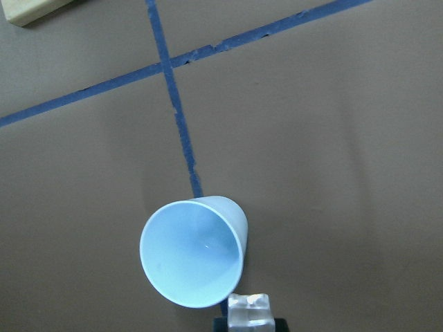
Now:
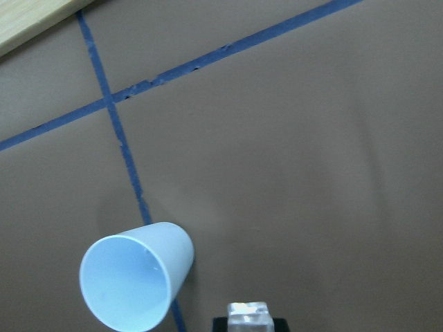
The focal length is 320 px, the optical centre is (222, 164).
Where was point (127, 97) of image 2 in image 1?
[187, 62]
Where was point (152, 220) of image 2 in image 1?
[203, 194]
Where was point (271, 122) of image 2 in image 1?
[345, 96]
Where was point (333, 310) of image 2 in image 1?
[395, 298]
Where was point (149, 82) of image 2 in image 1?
[212, 47]
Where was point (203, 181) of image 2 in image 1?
[264, 155]
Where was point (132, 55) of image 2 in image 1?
[196, 18]
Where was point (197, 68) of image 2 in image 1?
[268, 34]
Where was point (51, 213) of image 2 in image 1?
[93, 181]
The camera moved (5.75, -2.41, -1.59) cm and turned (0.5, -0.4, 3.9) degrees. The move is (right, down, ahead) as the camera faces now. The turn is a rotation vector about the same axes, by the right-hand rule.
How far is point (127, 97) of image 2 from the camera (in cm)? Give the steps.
Same point in image 1: (187, 62)
Lens distortion: small
Without the rotation = (187, 62) rotated by (-0.5, 0.4, -3.9) degrees = (183, 68)
Parallax in x = 183 - 127 = 56 px
Pixels from centre = 183 - 222 = -39 px
Depth = (focal length * move right - pixels from centre * move ahead) / parallax = (320 * 5.75 - (-39) * (-1.59)) / 56 = (1840 - 62.01) / 56 = 1777.99 / 56 = 31.7 cm
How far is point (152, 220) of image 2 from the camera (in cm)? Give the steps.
Same point in image 1: (203, 194)
Lens distortion: small
Without the rotation = (203, 194) rotated by (-0.5, 0.4, -3.9) degrees = (207, 198)
Parallax in x = 207 - 152 = 55 px
Pixels from centre = 207 - 222 = -15 px
Depth = (focal length * move right - pixels from centre * move ahead) / parallax = (320 * 5.75 - (-15) * (-1.59)) / 55 = (1840 - 23.85) / 55 = 1816.15 / 55 = 33.0 cm
